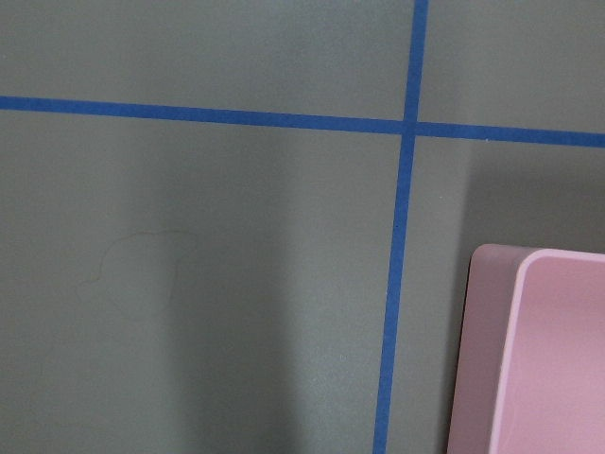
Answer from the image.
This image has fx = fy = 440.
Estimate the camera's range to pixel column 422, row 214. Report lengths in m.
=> 0.326
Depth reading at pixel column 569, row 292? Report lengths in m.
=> 0.322
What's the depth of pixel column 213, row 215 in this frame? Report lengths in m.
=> 0.335
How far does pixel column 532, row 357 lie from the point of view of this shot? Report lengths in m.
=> 0.329
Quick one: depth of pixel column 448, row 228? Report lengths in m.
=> 0.326
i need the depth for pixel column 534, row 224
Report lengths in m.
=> 0.322
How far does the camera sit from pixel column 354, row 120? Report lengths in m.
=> 0.323
